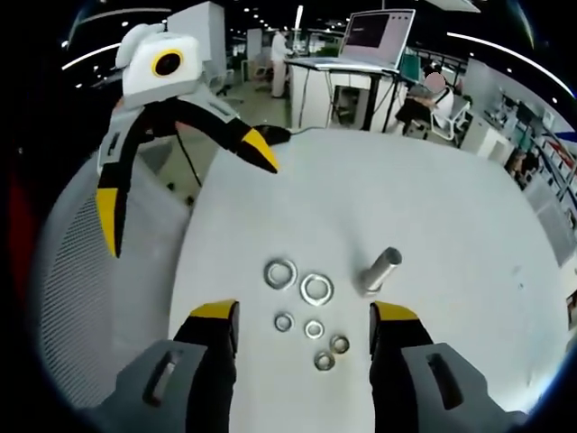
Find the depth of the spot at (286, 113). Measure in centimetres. 241.5
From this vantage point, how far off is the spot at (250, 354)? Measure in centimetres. 14.4
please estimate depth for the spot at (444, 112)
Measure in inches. 48.1
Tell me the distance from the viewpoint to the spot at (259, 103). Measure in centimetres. 276.7
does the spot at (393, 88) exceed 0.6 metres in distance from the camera yes
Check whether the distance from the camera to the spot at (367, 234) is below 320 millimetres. yes
